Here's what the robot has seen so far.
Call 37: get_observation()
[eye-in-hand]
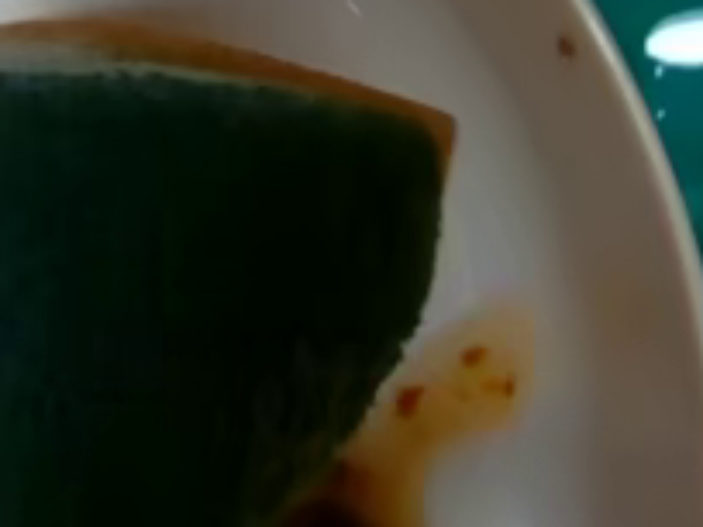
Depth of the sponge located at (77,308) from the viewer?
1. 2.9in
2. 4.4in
1
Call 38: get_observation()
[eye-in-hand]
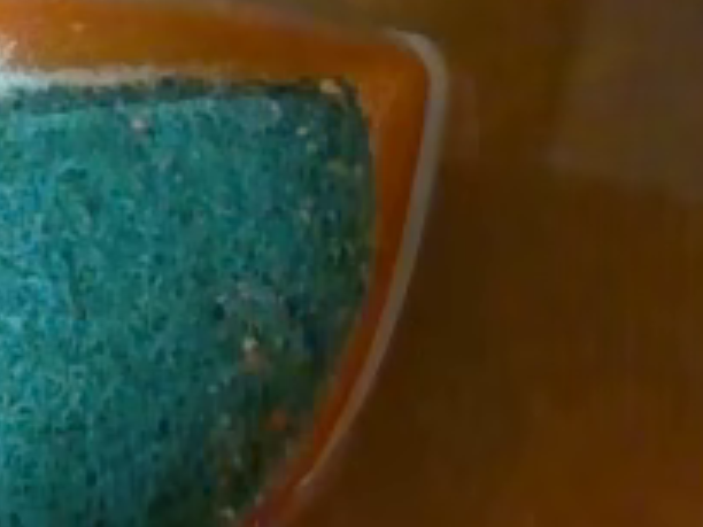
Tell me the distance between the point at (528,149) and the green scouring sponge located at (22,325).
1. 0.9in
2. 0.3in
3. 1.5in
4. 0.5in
3
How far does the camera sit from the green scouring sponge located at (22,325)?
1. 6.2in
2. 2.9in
2
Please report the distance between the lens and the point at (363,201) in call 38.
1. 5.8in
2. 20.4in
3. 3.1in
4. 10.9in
3
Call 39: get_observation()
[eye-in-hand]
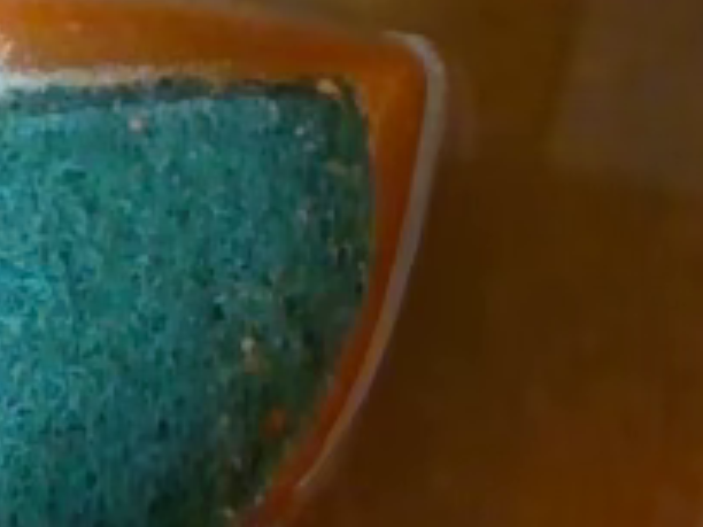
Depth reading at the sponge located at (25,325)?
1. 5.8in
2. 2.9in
2
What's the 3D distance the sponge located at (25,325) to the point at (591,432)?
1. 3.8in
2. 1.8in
2
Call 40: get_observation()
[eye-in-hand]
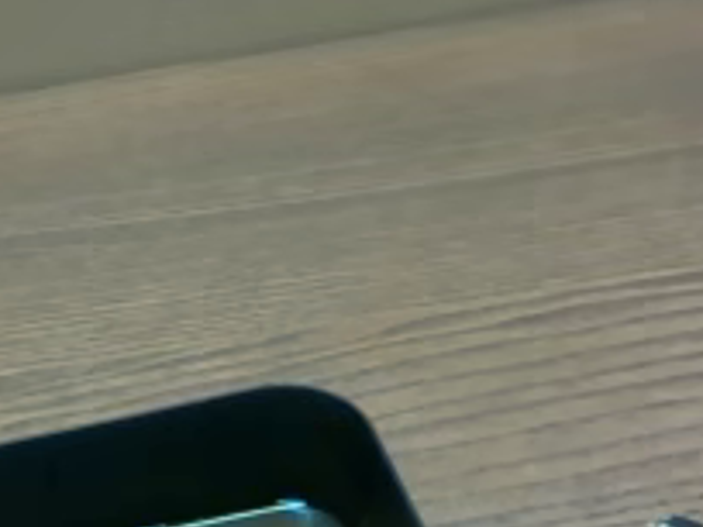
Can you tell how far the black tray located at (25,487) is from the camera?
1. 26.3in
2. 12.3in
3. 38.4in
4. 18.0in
2
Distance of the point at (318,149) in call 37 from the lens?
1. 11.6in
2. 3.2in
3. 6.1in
2
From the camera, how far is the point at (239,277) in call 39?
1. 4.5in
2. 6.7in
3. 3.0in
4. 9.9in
3
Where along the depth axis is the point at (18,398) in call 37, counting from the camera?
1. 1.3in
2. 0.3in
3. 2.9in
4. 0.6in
3
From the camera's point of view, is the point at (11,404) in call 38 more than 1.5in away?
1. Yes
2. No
1
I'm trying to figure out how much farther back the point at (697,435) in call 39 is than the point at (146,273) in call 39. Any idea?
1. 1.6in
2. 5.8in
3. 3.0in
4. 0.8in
4
